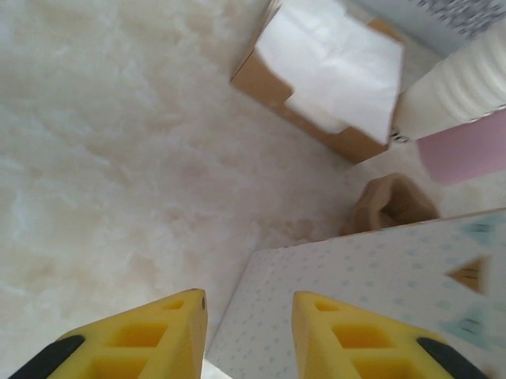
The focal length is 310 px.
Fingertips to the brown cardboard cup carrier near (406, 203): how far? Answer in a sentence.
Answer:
The brown cardboard cup carrier near (406, 203) is 33.5 cm away.
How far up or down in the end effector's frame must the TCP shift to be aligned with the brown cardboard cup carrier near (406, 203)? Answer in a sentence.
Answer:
The TCP, moving up or down in the gripper frame to center on the brown cardboard cup carrier near (406, 203), needs to go 10.2 cm down.
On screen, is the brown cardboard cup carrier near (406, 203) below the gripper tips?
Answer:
No.
